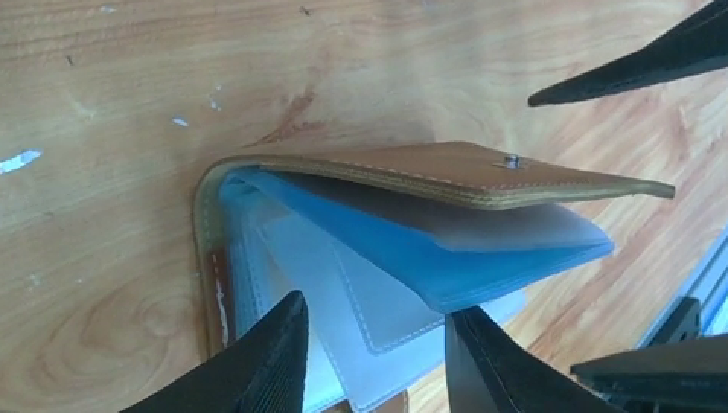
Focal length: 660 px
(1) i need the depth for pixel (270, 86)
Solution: 7.0 in
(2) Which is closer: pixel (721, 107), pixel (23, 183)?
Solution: pixel (23, 183)
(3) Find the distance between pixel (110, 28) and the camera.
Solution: 5.7 in
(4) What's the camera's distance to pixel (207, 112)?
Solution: 6.5 in
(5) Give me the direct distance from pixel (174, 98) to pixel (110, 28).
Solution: 0.8 in
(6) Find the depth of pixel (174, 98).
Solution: 6.2 in
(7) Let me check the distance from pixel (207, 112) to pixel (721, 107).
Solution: 19.4 in
